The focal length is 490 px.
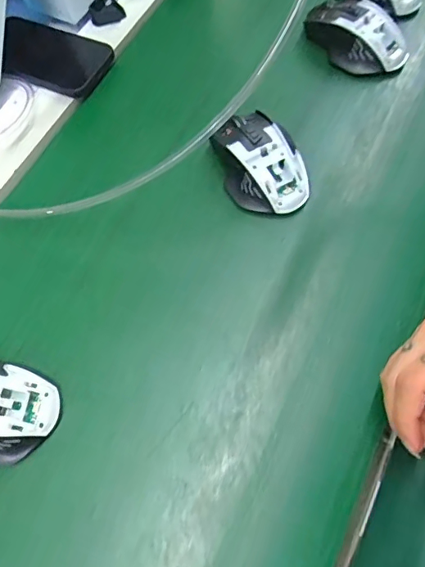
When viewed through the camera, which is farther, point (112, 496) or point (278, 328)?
point (278, 328)

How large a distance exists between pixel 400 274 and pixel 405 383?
0.147 metres

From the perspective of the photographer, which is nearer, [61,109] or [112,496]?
[112,496]

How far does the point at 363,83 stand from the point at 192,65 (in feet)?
1.589

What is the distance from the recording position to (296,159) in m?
0.448

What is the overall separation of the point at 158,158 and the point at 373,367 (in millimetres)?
809

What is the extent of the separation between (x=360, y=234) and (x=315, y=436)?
0.616 feet

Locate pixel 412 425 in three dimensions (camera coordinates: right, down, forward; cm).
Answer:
(12.5, 8.8, 31.9)

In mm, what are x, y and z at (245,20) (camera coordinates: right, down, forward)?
(61, -488, 876)

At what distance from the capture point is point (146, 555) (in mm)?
356

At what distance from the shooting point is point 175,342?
423 millimetres

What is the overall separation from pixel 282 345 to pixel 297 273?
6.9 cm

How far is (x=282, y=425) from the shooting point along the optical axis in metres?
0.385

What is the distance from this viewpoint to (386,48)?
51.6 centimetres

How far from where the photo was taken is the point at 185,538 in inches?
14.04

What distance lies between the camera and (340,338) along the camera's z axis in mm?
411

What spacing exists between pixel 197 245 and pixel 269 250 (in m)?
0.070

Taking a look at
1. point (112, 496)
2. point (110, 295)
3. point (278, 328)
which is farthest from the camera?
point (110, 295)

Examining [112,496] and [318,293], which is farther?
[318,293]

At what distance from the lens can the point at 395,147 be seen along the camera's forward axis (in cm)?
48.2

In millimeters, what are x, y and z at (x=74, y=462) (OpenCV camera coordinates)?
(-109, 140, 386)

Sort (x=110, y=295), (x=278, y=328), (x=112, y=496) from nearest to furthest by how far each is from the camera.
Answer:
(x=112, y=496) → (x=278, y=328) → (x=110, y=295)

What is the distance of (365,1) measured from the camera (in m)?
0.521
